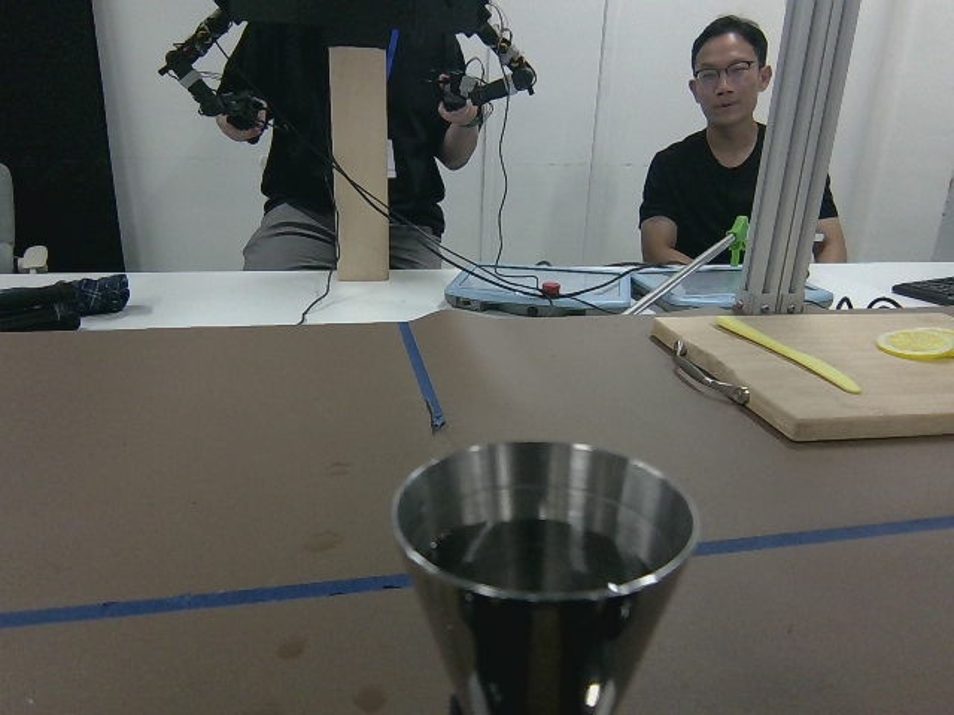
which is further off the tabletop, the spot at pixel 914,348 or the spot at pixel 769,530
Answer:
spot at pixel 914,348
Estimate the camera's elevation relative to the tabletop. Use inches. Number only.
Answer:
8
